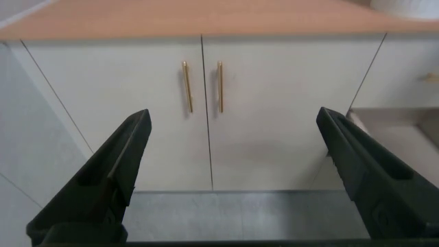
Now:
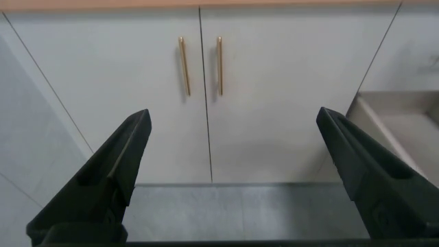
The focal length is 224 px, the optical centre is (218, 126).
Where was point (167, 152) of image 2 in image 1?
[170, 162]
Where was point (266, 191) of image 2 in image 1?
[265, 197]
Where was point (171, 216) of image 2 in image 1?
[173, 222]
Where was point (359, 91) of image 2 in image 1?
[351, 107]
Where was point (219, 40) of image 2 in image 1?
[219, 64]
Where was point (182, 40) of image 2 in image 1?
[185, 64]
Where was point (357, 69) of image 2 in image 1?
[349, 88]
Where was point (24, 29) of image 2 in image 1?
[39, 54]
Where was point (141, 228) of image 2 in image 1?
[145, 234]
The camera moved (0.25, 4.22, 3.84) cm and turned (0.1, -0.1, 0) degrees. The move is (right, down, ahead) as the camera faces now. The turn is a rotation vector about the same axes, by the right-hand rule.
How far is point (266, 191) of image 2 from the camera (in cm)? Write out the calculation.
Same point in image 1: (265, 197)
Lens distortion: small
With the camera's turn undone = (265, 197) rotated by (-0.1, 0.1, 0) degrees = (265, 197)
Shift in y = 197 - 191 = 6 px, too small to triangulate
Estimated depth ≈ 98.4 cm
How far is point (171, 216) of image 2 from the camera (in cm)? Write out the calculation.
Same point in image 1: (173, 222)
Lens distortion: small
With the camera's turn undone = (173, 222) rotated by (-0.1, 0.1, 0) degrees = (173, 222)
Shift in y = 222 - 216 = 6 px, too small to triangulate
Estimated depth ≈ 91.5 cm
